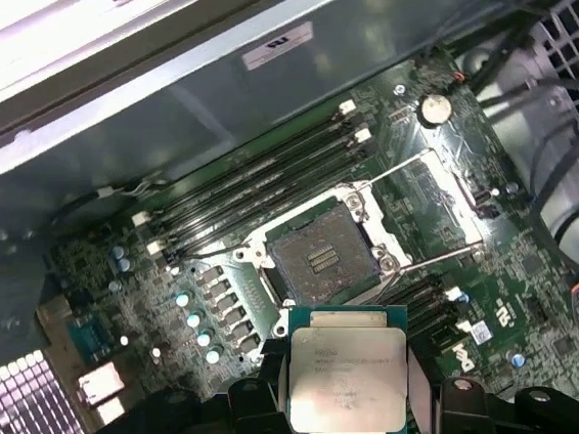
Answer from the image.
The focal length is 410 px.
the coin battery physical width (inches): 1
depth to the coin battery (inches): 11
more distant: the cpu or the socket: socket
